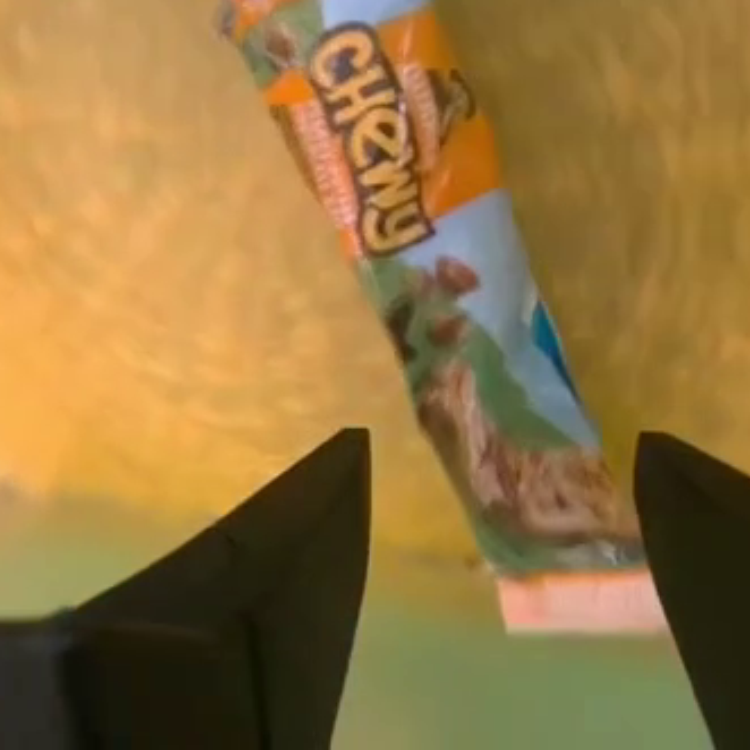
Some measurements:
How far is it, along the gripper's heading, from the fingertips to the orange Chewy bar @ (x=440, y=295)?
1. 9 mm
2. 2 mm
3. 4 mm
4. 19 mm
4
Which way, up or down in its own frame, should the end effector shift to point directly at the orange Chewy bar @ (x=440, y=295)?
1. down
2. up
2
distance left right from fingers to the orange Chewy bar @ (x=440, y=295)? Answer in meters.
0.010 m to the left
